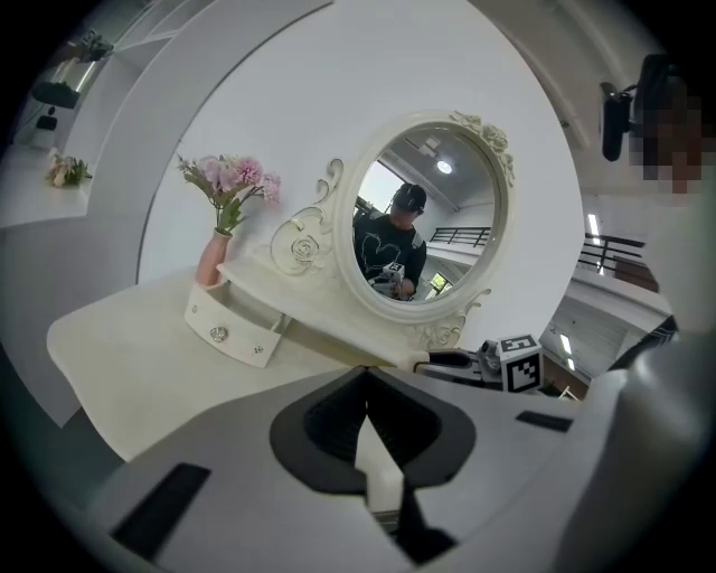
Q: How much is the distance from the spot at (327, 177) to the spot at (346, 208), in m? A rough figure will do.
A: Estimated: 0.09 meters.
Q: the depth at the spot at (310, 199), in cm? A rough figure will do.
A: Its depth is about 39 centimeters.
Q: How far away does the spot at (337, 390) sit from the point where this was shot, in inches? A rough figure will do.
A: The camera is 3 inches from the spot at (337, 390).
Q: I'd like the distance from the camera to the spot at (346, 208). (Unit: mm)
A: It's about 378 millimeters away.
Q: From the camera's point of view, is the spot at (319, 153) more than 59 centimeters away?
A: no
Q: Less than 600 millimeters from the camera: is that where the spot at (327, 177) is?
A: yes
